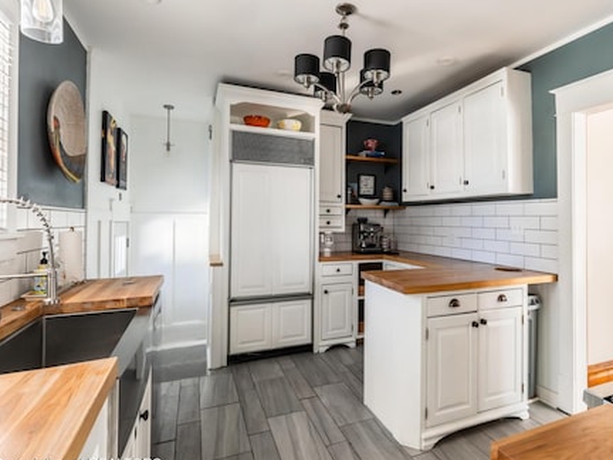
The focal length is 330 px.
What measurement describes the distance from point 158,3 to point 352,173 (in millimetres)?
2577

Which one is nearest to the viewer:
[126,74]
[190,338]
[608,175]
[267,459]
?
[267,459]

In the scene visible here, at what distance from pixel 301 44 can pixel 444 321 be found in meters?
2.05

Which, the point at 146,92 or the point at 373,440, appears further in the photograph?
the point at 146,92

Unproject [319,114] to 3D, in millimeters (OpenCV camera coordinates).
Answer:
(136, -1142, 3281)

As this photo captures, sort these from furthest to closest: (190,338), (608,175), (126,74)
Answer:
(190,338)
(126,74)
(608,175)

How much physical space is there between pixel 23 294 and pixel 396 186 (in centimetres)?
354

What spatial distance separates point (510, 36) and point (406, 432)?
258 centimetres

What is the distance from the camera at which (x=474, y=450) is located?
181 centimetres

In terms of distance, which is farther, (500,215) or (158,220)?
(158,220)

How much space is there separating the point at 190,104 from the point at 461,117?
8.69 ft

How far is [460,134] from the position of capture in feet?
9.15

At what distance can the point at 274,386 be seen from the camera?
2500mm

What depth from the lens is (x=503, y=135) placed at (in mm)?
2411

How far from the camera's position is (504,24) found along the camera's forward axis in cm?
209

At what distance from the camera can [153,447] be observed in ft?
6.00

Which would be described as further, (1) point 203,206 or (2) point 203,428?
(1) point 203,206

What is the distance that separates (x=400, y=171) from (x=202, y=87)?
2336 millimetres

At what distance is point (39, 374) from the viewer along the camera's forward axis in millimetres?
754

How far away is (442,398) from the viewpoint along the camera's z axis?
6.02ft

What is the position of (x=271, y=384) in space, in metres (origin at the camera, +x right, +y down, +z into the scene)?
(-0.27, 1.19, 2.54)

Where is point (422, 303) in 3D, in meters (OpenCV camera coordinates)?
(0.63, 0.40, 1.78)

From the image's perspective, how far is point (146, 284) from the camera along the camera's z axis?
179 cm
